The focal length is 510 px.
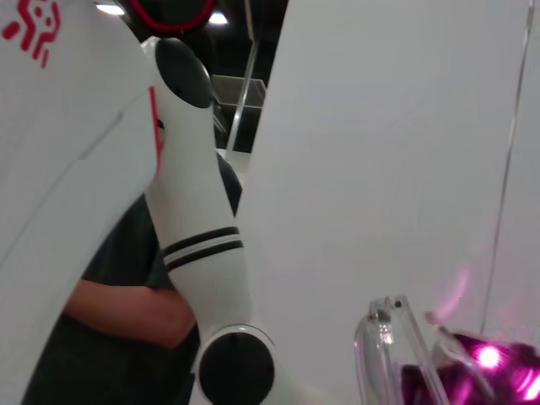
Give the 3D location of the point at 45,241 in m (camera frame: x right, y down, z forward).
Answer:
(-0.120, 0.020, 0.269)

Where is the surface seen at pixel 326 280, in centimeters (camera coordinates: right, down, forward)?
(7.5, 11.4, 76.0)

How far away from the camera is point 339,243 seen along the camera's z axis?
77.1 cm

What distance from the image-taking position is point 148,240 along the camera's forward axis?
0.879 metres

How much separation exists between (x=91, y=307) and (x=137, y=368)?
0.127 m

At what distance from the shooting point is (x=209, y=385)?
39.5 centimetres

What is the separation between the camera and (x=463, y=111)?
79.4 cm

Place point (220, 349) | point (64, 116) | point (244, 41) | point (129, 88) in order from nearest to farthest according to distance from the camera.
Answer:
point (64, 116) < point (129, 88) < point (220, 349) < point (244, 41)

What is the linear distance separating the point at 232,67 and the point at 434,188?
9.688 feet

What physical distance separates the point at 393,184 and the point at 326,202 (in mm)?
105

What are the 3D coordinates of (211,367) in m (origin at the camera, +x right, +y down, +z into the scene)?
(-0.050, 0.126, 0.397)

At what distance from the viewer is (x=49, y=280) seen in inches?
11.06

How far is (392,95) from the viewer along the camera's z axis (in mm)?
821

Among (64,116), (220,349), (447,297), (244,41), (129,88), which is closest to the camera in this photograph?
(64,116)

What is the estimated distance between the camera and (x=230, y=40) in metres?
3.492

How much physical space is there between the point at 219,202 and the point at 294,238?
36.1 centimetres

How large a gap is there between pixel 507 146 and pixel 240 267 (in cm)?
52.3

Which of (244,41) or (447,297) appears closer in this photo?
(447,297)

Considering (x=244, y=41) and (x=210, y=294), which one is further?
(x=244, y=41)

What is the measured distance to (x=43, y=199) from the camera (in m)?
0.257

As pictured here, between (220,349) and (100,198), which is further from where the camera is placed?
(220,349)

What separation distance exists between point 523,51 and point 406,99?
192 millimetres

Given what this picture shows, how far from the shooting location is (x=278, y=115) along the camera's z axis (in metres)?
0.845
